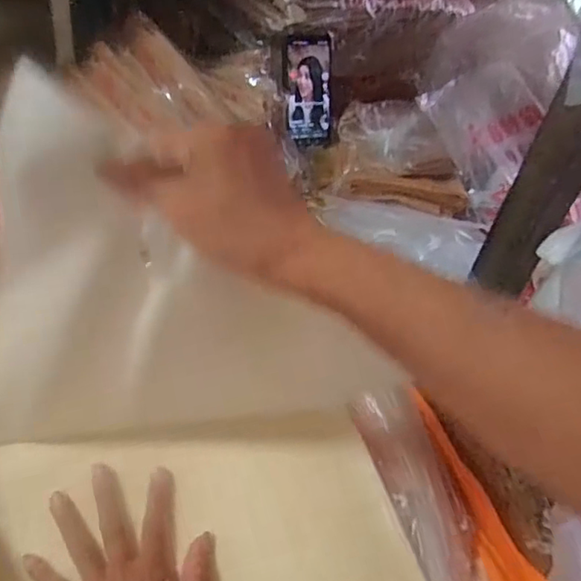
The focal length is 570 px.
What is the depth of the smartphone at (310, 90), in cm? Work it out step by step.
Edges: (308, 34), (307, 146)
Actual span across the line of sight ~ 16.2 cm
Span in pixels = sqrt((308 - 307)**2 + (146 - 34)**2) = 112 px
Depth = focal length * actual span / span in pixels = 570 * 16.2 / 112 = 82.4 cm
